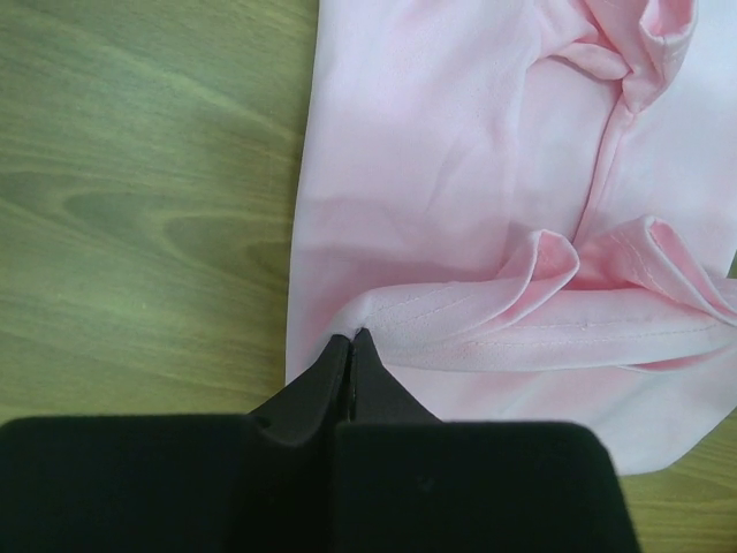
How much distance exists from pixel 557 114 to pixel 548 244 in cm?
6.5

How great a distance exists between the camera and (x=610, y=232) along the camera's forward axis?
193 millimetres

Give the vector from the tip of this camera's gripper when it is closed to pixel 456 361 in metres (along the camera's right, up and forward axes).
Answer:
(0.037, -0.010, 0.013)

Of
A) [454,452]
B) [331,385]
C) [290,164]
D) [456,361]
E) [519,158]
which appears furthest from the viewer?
[519,158]

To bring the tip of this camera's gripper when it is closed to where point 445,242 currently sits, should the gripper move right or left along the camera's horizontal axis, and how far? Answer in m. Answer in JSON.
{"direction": "right", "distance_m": 0.040}

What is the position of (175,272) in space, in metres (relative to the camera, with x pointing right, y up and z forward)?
(-0.081, 0.004, 0.186)

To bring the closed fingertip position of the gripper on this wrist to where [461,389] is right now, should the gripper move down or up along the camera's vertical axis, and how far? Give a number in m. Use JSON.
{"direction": "down", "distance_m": 0.035}

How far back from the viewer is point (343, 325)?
0.501ft

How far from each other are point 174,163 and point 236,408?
11.2 centimetres

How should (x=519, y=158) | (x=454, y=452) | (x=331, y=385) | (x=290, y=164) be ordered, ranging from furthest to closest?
(x=519, y=158) → (x=290, y=164) → (x=331, y=385) → (x=454, y=452)

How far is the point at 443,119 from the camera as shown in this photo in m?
0.192

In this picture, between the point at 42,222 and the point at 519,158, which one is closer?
the point at 42,222

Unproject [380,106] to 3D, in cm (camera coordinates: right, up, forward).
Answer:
(0.4, 7.2, 18.4)

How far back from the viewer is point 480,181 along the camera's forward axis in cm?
20.3

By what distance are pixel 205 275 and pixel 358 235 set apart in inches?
2.64

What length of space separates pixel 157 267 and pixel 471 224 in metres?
0.137

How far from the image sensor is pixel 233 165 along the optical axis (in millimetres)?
180

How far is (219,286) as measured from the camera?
0.192m

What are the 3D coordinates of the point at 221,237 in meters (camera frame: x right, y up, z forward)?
(-0.062, 0.018, 0.186)

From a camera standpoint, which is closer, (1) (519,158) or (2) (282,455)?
(2) (282,455)

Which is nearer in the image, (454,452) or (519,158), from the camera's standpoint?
(454,452)

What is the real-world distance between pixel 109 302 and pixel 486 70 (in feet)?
0.601

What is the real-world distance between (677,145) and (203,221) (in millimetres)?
230

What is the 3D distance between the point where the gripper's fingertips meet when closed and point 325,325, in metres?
0.054

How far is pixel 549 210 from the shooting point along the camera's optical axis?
0.217 metres

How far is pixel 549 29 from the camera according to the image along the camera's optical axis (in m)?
0.189

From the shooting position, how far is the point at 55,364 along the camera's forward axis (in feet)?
0.604
